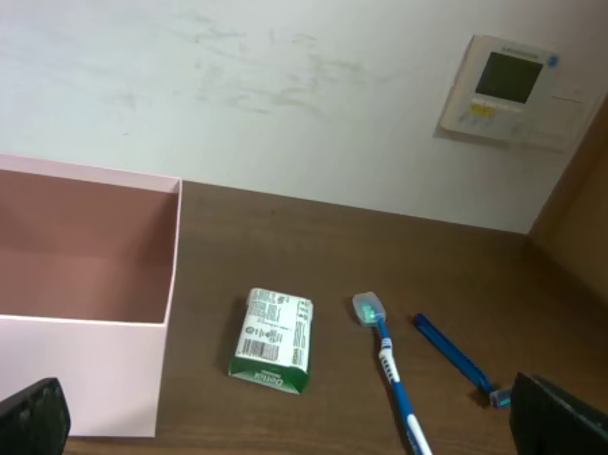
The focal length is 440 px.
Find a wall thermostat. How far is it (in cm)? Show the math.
Position in the image: (507, 73)
Endpoints: (489, 136), (512, 42)
Size in pixels = sqrt((512 - 489)^2 + (136 - 42)^2) = 97 px
Physical size: about 12.3 cm
Distance from the camera = focal length * physical size / size in pixels = 440 * 12.3 / 97 = 55.8 cm
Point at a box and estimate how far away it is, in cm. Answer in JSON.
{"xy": [12, 249], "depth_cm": 39.5}
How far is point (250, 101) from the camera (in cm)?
57.2
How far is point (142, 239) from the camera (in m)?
0.403
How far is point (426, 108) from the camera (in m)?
0.598
